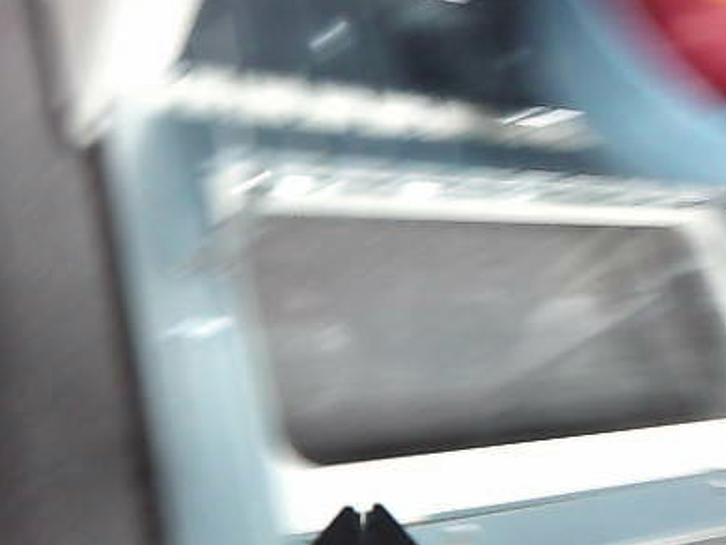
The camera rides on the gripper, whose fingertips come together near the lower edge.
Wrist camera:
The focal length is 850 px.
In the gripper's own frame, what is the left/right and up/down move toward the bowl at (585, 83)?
Move the gripper 8.3 centimetres right and 4.3 centimetres up.
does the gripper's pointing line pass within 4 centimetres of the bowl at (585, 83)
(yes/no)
no
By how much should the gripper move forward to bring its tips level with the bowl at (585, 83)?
Around 23.3 centimetres to go.
